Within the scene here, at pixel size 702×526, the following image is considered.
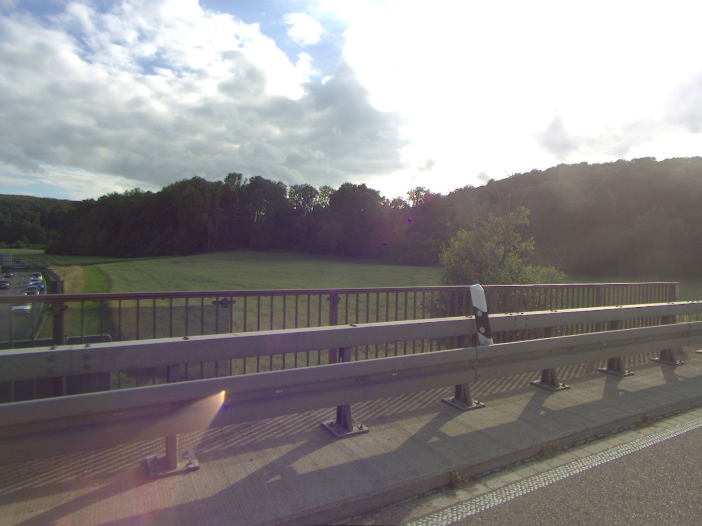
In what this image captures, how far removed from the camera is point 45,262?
42932mm

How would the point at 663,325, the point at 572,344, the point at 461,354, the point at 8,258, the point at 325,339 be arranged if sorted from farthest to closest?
the point at 8,258, the point at 325,339, the point at 461,354, the point at 663,325, the point at 572,344

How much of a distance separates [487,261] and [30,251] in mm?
44812

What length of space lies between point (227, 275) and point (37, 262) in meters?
35.2

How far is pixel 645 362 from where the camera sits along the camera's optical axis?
5.67 metres

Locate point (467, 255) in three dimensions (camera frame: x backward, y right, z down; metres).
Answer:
(-17.53, 4.76, -0.29)

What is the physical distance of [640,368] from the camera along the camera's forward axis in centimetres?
536

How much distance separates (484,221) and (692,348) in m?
13.1

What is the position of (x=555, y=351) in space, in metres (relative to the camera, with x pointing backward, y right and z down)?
(-4.52, 2.15, 0.90)

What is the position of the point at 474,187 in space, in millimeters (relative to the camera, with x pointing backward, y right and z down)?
(-16511, 4740, -2782)

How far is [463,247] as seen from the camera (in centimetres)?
1637

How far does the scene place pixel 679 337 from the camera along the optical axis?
21.3 feet

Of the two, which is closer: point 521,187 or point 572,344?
point 572,344

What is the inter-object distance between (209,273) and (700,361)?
3137 inches

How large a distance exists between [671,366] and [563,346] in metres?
2.14

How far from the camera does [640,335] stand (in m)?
5.34

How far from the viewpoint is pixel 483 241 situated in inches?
724

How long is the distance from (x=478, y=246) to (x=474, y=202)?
191cm

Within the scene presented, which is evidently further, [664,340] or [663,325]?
[664,340]

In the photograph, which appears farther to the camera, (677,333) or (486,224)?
(486,224)

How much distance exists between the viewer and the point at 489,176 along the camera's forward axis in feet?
51.9

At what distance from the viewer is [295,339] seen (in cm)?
2955

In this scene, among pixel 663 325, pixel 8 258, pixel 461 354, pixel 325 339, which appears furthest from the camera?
pixel 8 258
